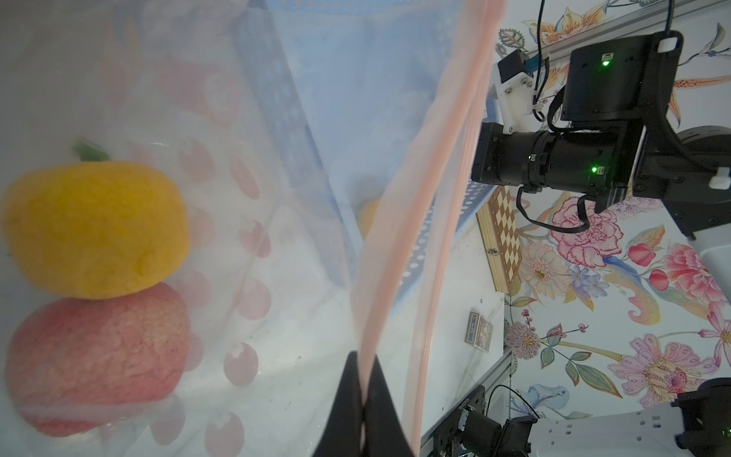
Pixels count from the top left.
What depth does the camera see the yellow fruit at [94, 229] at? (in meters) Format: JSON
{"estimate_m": 0.123}
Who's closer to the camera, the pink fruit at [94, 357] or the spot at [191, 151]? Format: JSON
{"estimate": "pink fruit at [94, 357]"}
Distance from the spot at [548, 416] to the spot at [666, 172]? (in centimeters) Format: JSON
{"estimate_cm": 72.4}
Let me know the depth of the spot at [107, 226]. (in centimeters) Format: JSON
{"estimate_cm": 12.6}
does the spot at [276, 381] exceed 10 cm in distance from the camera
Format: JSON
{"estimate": true}
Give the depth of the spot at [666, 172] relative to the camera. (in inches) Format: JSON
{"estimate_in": 7.6}
